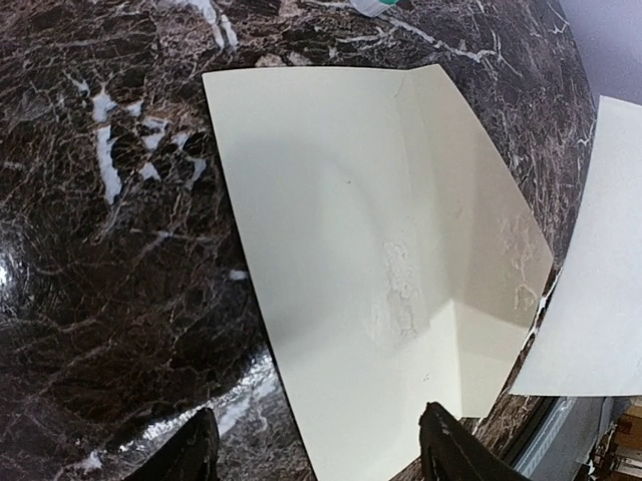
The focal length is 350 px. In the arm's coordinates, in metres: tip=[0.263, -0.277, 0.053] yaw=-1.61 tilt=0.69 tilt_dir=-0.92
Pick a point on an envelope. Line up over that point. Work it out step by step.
Envelope: at (397, 253)
Going straight down, the gripper lands at: (265, 381)
Error right in the picture ≈ 0.069 m
Error up in the picture ≈ 0.049 m
Picture right, in the arm's axes = (cos(yaw), sin(yaw)) = (cos(-1.61), sin(-1.61)) = (-0.039, -0.999)
Picture up, in the arm's axes = (-sin(yaw), cos(yaw)) = (0.999, -0.039)
Move = error right × picture right + error up × picture up = 0.069 × (-0.039, -0.999) + 0.049 × (0.999, -0.039) = (0.046, -0.071) m
New position = tip + move = (0.263, -0.277) + (0.046, -0.071) = (0.309, -0.348) m
Length of the move = √(0.046² + (-0.071)²) = 0.085 m
Lined up to begin with (within 0.02 m)? 0.085 ≥ 0.02, so no
